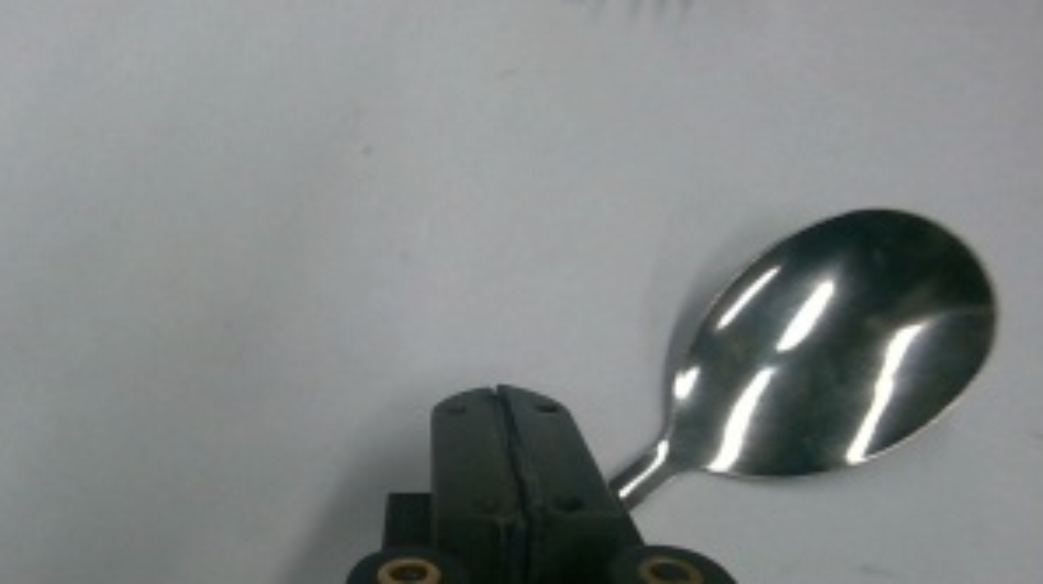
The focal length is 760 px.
the spoon at column 838, row 351 physical width (cm): 3.4
depth of the spoon at column 838, row 351 (cm): 11.9
the spoon at column 838, row 351 size along longest axis (cm): 5.5
